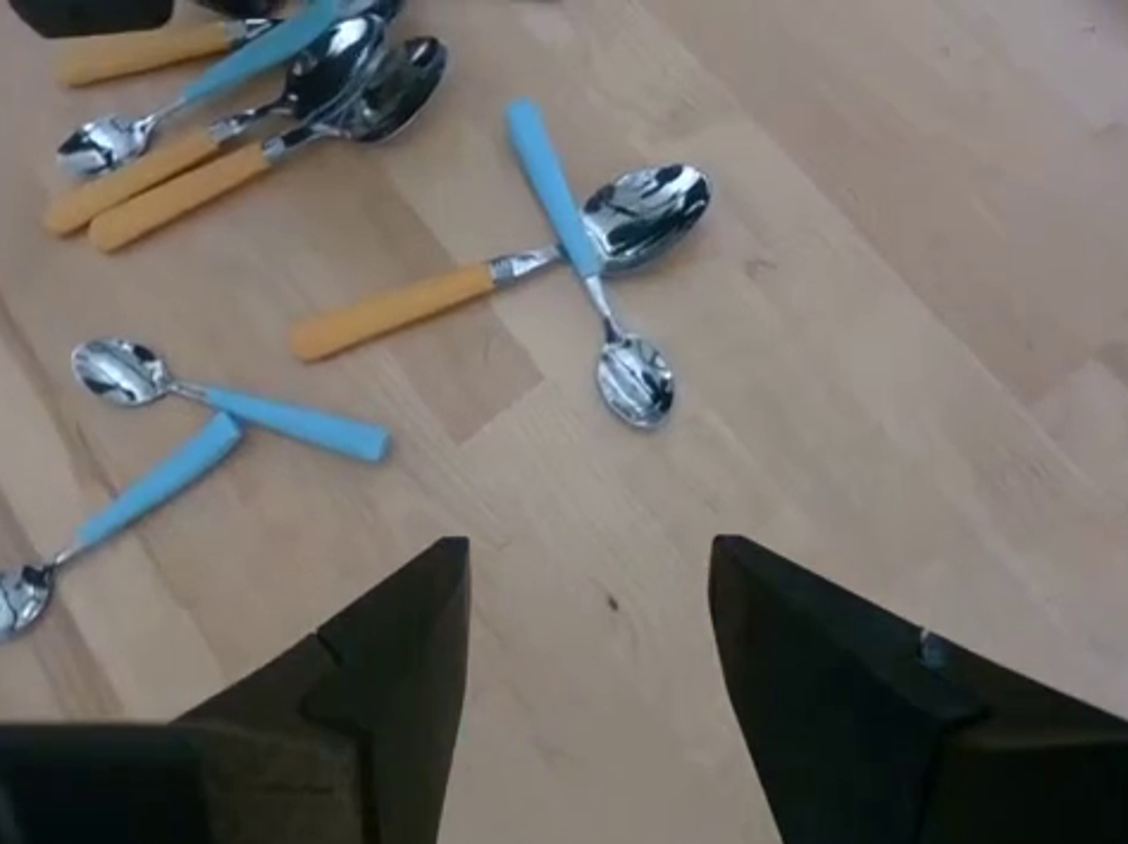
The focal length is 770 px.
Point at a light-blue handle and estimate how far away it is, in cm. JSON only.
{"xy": [201, 454], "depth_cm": 33.7}
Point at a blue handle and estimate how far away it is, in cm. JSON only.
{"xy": [523, 118], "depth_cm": 33.6}
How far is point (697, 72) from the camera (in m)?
0.34
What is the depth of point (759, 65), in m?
0.34
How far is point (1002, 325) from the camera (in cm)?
30.3
